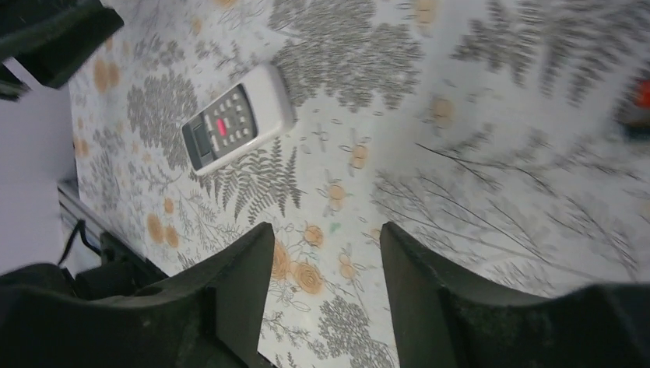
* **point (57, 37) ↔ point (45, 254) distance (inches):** 24.2
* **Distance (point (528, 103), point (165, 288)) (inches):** 6.9
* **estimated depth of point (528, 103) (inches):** 6.5
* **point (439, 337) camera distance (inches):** 2.9
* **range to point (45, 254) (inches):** 26.5
